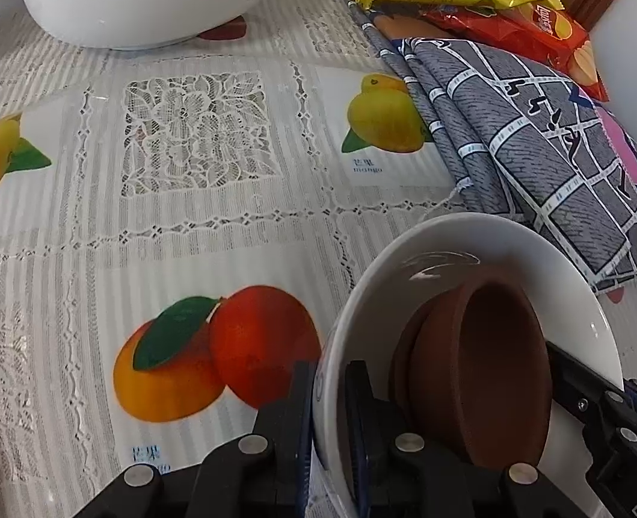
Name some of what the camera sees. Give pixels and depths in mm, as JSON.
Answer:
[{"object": "white bowl", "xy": [483, 250], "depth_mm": 125}, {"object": "folded grey checked cloth", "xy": [532, 149], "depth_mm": 161}, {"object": "fruit-print tablecloth", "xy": [190, 141], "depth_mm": 176}]

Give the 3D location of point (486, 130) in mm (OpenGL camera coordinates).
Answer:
(89, 69, -174)

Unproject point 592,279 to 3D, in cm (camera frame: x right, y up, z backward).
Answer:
(13.0, -0.8, -14.1)

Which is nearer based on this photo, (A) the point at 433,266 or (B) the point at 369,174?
(A) the point at 433,266

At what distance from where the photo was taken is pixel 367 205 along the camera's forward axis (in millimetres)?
184

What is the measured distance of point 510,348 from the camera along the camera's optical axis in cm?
12.0

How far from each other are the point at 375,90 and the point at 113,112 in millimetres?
158

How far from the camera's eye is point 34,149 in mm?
150

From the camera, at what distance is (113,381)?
0.398 feet

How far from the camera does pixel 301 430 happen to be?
8.2 cm

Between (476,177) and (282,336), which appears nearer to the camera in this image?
(282,336)

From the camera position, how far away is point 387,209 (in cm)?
18.6

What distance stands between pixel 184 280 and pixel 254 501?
0.102 meters

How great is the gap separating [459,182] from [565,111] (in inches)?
5.03

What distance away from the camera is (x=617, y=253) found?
0.445 feet

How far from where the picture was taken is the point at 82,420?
0.365 feet

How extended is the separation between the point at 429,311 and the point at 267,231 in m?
0.085

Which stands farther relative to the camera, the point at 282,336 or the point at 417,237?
the point at 282,336
